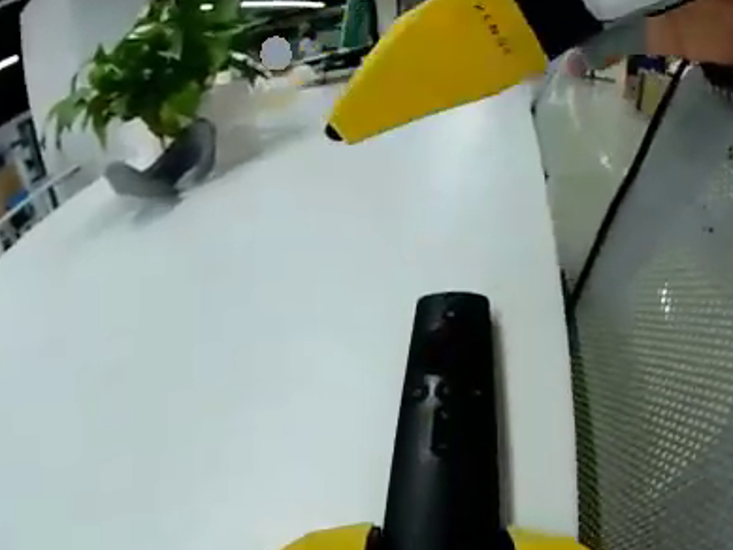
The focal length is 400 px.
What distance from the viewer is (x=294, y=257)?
289 mm

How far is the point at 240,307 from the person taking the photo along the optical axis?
249 mm

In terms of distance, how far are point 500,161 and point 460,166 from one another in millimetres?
45

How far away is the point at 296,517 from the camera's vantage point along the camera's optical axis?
0.128 metres

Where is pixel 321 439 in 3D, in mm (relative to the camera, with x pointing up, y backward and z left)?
(-68, -157, 21)

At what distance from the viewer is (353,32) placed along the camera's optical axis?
137.0 centimetres

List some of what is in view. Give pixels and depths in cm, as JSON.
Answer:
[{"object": "black remote control", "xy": [443, 447], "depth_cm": 11.2}]

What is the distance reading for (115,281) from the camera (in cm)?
33.2

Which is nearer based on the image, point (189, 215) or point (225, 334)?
point (225, 334)

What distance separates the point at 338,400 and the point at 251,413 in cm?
4.3

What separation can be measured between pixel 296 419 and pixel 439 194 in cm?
23.7

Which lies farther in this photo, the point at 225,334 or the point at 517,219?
the point at 517,219

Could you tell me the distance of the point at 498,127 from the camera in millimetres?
532

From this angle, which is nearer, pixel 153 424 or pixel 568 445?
pixel 568 445

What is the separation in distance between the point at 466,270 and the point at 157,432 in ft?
0.656

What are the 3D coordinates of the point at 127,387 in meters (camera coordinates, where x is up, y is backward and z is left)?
(-0.061, -0.207, 0.151)

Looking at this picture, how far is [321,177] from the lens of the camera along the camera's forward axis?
16.85 inches

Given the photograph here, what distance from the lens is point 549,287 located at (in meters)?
0.211
